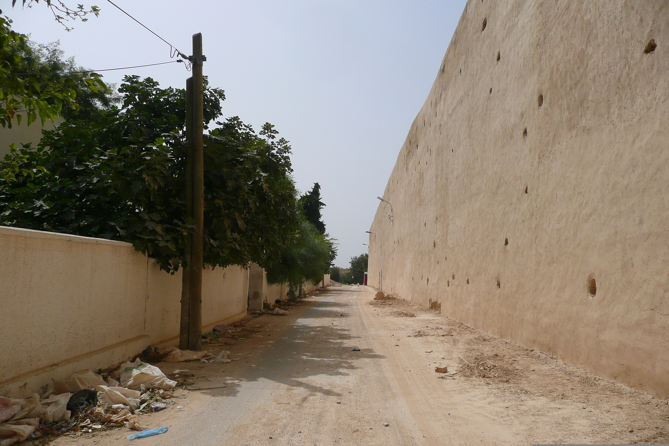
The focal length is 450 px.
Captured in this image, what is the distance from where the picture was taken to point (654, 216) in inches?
183

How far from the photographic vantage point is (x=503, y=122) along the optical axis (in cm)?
946

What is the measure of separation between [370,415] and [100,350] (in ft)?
12.6

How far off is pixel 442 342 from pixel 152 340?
558 centimetres

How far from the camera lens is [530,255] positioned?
25.5 ft

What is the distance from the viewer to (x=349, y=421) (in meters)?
4.34

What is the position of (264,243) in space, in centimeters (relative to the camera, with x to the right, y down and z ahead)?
(-166, 50, 1072)

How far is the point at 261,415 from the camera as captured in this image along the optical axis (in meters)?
4.53

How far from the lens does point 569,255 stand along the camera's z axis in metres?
6.39

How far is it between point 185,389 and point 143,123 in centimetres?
547

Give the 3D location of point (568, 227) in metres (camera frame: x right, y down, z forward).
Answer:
(3.33, 0.07, 6.45)

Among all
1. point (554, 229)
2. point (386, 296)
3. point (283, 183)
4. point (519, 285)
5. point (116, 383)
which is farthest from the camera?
point (386, 296)

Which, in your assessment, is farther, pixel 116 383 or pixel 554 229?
pixel 554 229

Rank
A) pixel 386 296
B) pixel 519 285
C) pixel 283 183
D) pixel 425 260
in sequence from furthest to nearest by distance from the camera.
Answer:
pixel 386 296 → pixel 425 260 → pixel 283 183 → pixel 519 285

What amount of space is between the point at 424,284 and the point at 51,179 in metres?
13.5

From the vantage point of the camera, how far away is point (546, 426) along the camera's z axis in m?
4.12

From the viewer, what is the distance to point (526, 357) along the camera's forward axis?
722 centimetres

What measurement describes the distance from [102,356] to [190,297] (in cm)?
223

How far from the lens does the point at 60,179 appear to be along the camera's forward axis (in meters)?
7.98

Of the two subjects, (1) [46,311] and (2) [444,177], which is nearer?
(1) [46,311]

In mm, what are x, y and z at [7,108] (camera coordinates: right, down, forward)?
(-3077, -1083, 4254)

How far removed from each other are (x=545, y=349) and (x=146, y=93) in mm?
8692

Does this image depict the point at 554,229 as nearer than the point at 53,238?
No
